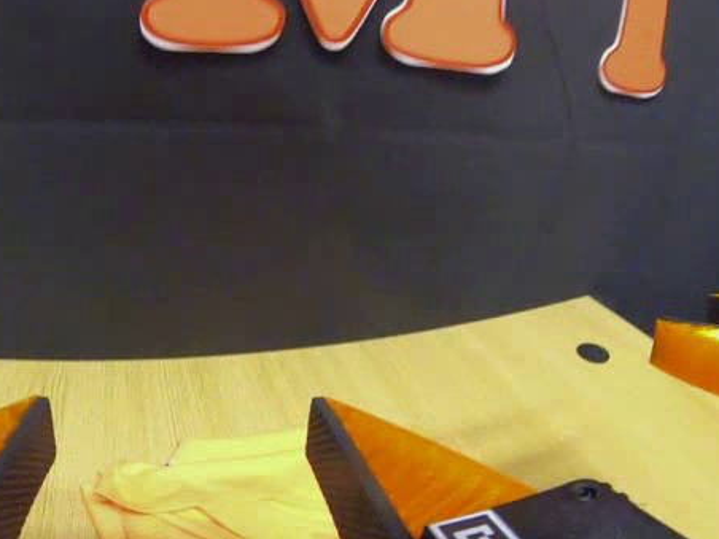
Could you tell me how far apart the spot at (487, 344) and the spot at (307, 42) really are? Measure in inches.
20.0 in.
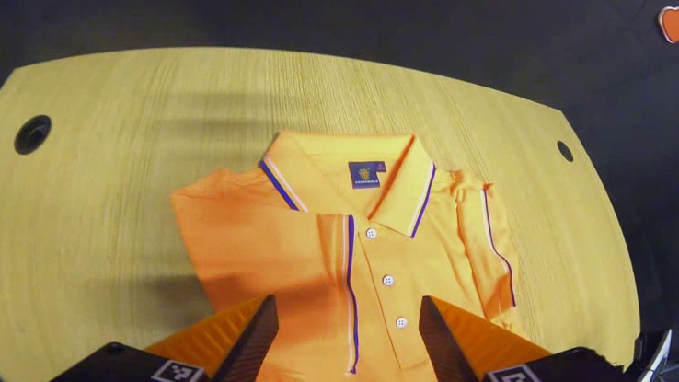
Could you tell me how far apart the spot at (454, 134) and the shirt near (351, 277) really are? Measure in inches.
9.9 in.
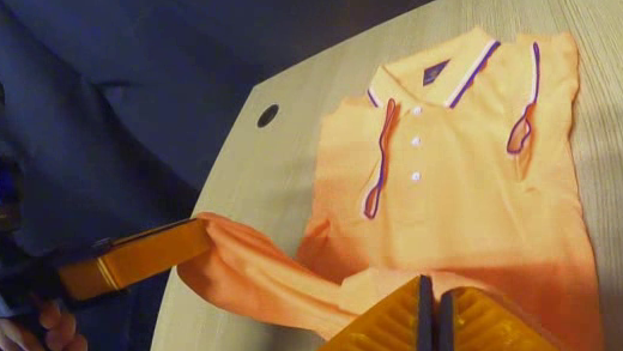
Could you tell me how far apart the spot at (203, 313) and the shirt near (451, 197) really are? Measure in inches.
15.2 in.
